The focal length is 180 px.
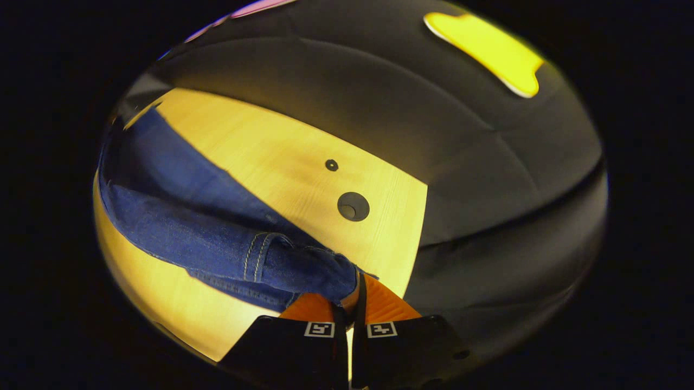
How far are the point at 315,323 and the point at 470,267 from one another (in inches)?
16.90

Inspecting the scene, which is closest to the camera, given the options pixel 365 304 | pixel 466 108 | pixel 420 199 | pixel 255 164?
pixel 365 304

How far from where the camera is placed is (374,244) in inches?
11.18

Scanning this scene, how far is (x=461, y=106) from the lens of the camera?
16.2 cm

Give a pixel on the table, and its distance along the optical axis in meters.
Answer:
[260, 157], 0.265 meters

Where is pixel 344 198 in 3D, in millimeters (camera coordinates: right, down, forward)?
(-6, -2, 300)

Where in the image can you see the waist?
(305, 272)

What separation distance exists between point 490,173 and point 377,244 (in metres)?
0.251

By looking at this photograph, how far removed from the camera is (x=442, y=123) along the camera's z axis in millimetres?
207

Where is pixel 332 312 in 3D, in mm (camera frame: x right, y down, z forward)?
(-9, 73, 79)

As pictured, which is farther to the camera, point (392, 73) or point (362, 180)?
point (362, 180)

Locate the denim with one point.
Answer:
(173,211)

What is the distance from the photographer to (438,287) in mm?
386

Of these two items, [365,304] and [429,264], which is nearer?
[365,304]

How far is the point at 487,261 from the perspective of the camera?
0.931 feet

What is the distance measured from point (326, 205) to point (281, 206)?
0.073m

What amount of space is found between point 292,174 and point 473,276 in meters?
0.477

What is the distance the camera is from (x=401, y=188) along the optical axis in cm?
36.3

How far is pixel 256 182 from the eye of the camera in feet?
0.807

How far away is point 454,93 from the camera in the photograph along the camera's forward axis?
0.151m
